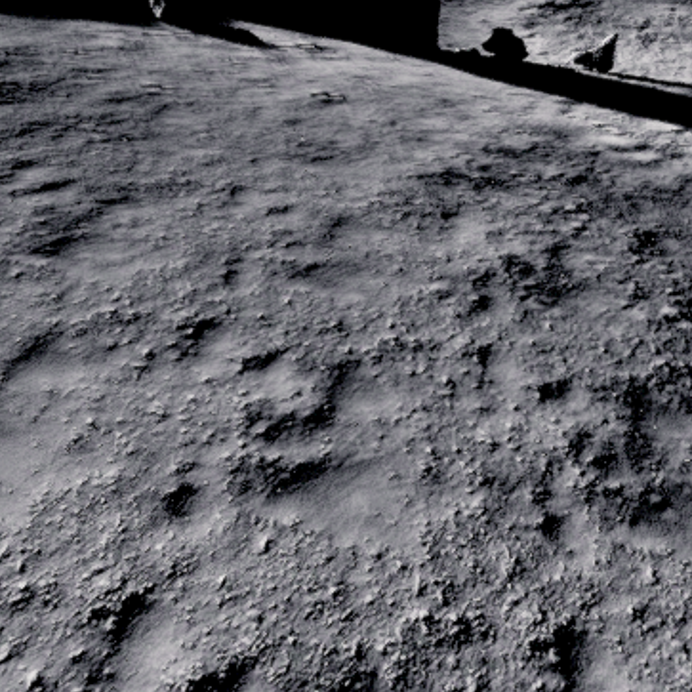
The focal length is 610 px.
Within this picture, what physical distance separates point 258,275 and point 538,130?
1080 cm

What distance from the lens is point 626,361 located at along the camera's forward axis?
9.40 meters

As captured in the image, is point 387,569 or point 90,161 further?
point 90,161

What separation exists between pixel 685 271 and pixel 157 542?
34.2ft

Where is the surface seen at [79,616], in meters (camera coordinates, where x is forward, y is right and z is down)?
(5.46, -2.45, 2.48)

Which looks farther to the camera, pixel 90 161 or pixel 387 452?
pixel 90 161

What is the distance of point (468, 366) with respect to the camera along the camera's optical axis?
882 centimetres

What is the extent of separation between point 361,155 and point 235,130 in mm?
2905

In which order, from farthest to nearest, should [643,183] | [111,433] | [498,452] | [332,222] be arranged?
[643,183] → [332,222] → [498,452] → [111,433]

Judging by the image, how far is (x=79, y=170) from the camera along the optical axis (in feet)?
37.3

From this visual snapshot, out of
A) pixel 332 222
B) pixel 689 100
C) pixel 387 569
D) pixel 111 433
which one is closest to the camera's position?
pixel 387 569

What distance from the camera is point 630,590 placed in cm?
653

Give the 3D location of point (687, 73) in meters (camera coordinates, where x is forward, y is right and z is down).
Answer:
(38.32, 20.62, -16.59)

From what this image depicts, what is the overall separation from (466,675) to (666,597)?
2.43m

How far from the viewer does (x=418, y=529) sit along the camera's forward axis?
22.0 ft

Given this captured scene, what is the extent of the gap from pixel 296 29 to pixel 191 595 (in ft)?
78.2

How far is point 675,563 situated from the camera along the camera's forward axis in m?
6.86

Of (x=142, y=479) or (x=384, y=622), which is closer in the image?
(x=384, y=622)

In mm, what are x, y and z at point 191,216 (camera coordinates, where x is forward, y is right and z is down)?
(10762, -2794, -2321)

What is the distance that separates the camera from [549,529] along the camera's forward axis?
6958mm

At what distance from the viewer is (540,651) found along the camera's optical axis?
590 centimetres

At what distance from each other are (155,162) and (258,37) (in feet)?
36.4

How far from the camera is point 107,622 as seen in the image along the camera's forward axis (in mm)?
5463
